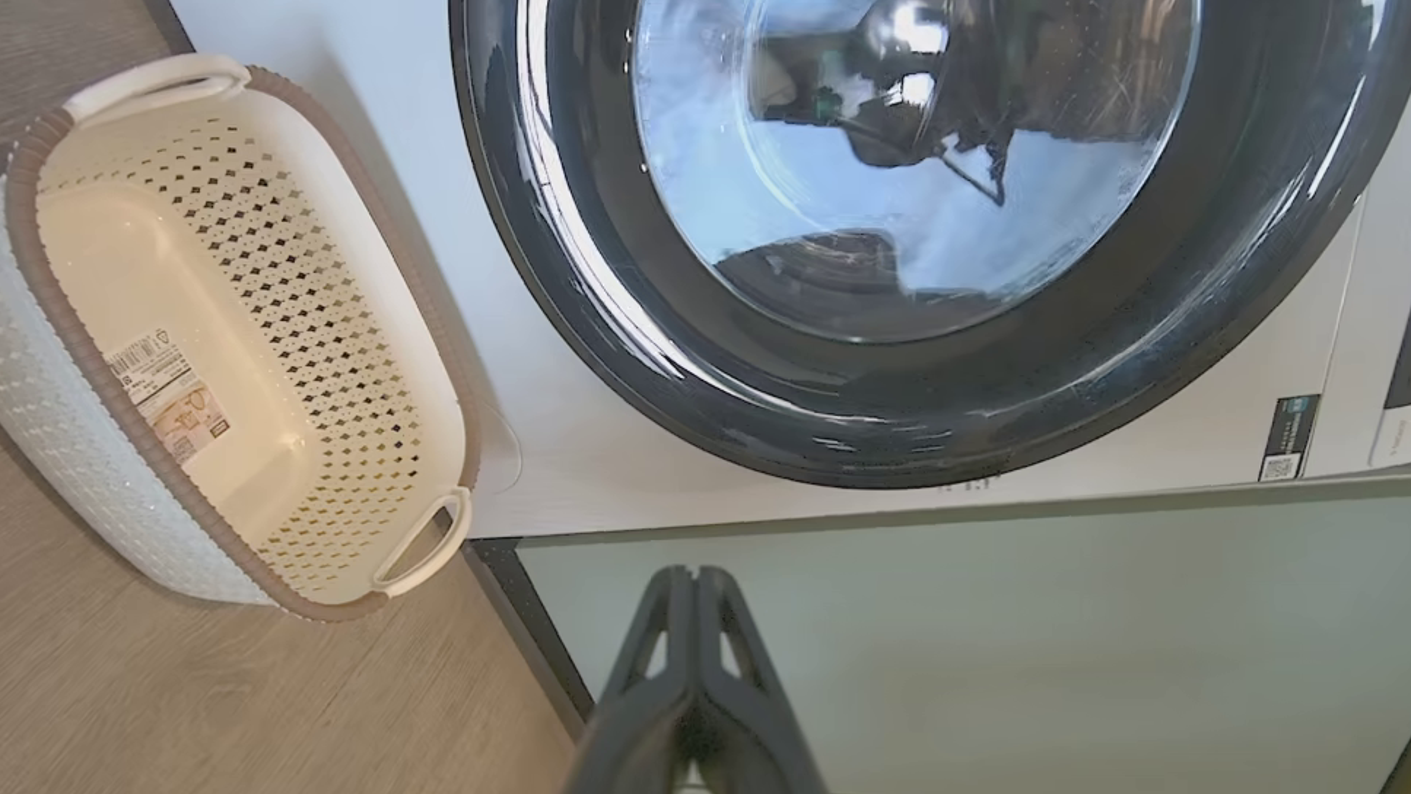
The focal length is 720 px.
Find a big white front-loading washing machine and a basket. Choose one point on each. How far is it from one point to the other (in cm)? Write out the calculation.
Big white front-loading washing machine: at (908, 244), depth ≈ 44.4 cm
Basket: at (188, 327), depth ≈ 48.0 cm
Difference across the image ≈ 47.9 cm
Depth difference = 48.0 − 44.4 = 3.6 cm
Total distance = √(difference across the image² + depth difference²) = √(47.9² + 3.6²) = 48.0 cm
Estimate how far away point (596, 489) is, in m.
0.623
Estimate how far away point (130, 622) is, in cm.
43.3
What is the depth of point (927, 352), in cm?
45.7
